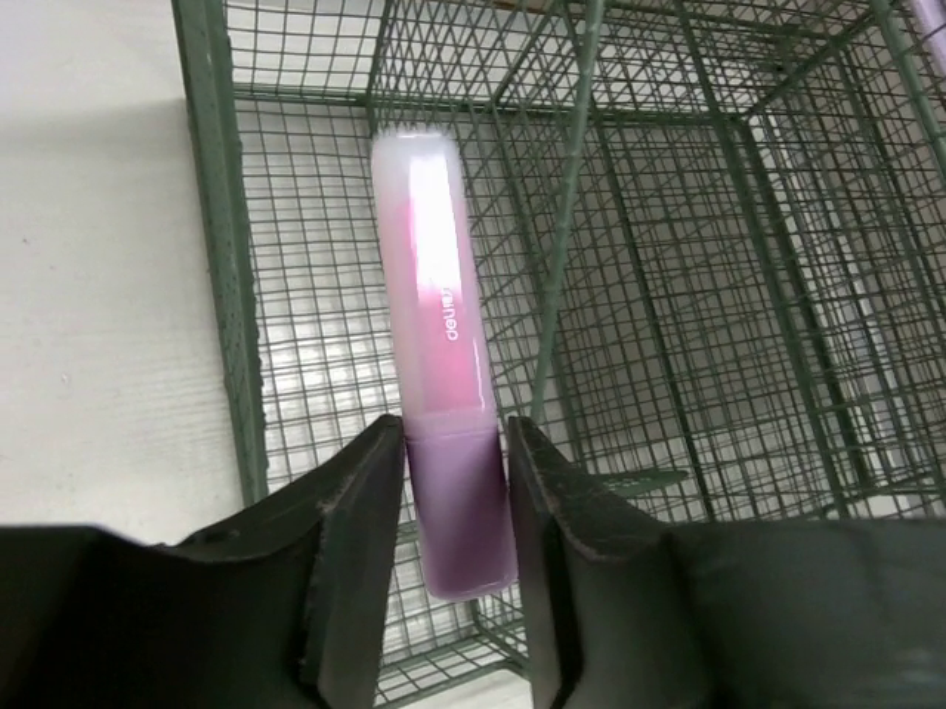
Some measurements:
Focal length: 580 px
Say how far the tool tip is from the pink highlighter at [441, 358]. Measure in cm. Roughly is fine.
2 cm
